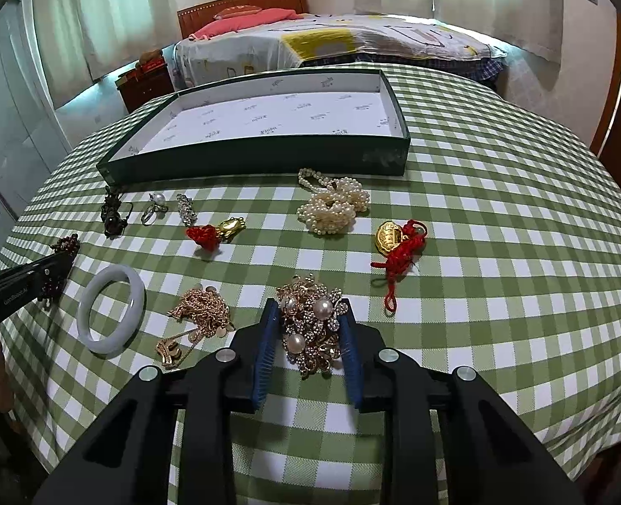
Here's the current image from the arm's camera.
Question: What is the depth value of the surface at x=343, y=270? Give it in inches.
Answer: 5.8 in

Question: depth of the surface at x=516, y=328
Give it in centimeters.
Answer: 11.0 cm

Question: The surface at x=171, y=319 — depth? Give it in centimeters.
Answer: 13.7 cm

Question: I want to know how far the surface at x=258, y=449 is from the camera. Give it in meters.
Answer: 0.091 m

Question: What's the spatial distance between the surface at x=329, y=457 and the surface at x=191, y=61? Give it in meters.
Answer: 1.865 m

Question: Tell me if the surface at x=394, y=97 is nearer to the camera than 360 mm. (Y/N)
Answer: Y

